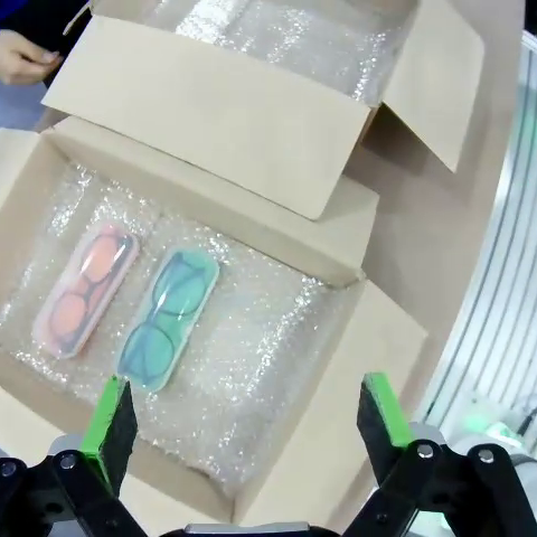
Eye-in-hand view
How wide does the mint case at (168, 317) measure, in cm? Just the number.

5.6

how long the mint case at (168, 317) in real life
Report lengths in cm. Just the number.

15.7

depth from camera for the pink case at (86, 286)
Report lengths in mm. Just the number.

451

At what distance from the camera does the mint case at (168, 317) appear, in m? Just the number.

0.407

